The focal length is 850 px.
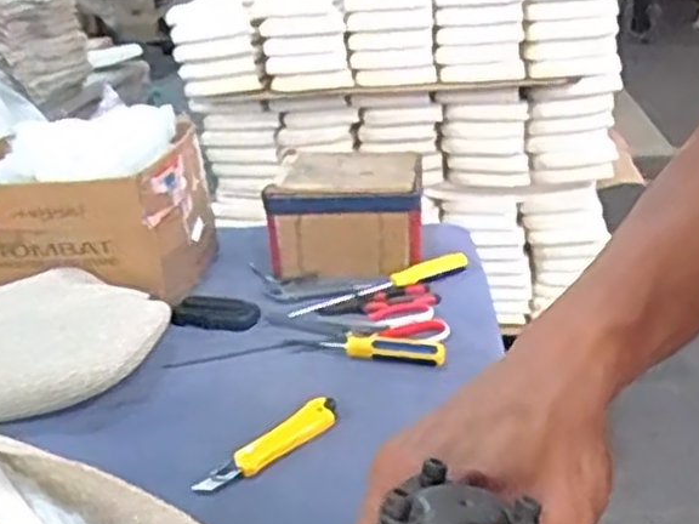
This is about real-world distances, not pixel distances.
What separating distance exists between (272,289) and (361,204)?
0.558 ft

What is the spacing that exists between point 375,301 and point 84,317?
1.196 feet

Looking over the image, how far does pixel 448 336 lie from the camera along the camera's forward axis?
102.1 cm

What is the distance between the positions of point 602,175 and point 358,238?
48.58 inches

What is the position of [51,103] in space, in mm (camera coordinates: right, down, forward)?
(-870, -462, 2527)

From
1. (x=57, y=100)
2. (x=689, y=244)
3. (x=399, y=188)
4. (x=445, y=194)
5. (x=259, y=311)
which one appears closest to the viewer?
(x=689, y=244)

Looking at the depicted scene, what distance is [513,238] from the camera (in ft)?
7.633

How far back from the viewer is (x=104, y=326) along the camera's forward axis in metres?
0.969

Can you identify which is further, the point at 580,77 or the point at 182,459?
the point at 580,77

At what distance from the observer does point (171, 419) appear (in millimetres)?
892

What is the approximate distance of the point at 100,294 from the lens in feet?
3.428

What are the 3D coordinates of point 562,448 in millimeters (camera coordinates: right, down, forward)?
(74, 65, 291)

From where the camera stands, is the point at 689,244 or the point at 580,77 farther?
the point at 580,77

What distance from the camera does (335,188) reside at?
1.200 metres

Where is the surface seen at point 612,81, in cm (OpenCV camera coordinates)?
(63.4, -43.4, 204.0)

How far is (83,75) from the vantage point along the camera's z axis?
8.901ft

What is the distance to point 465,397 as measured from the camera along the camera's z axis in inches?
12.30

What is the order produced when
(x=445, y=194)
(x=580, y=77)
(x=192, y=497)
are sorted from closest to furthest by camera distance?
(x=192, y=497) < (x=580, y=77) < (x=445, y=194)

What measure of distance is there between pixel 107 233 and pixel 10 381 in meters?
0.243

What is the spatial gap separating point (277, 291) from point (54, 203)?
303 mm

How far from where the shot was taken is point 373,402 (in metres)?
0.906

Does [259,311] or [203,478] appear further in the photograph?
[259,311]

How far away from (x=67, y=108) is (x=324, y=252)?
1.739 meters
